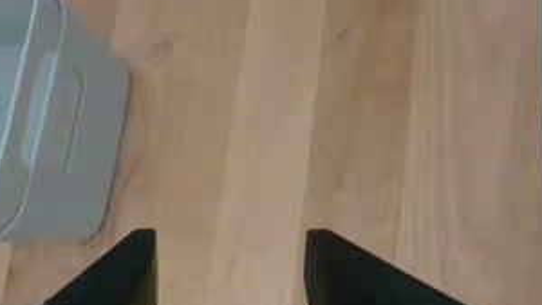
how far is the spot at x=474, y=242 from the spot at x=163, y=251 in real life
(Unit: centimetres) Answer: approx 15.8 cm
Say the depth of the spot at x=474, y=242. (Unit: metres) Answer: Somewhere near 0.280 m.
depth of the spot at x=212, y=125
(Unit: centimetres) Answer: It's 33.5 cm away.
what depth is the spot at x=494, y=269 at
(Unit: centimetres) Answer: Somewhere near 27.4 cm.
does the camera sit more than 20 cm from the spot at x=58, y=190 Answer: yes
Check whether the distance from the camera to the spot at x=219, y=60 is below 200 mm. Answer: no
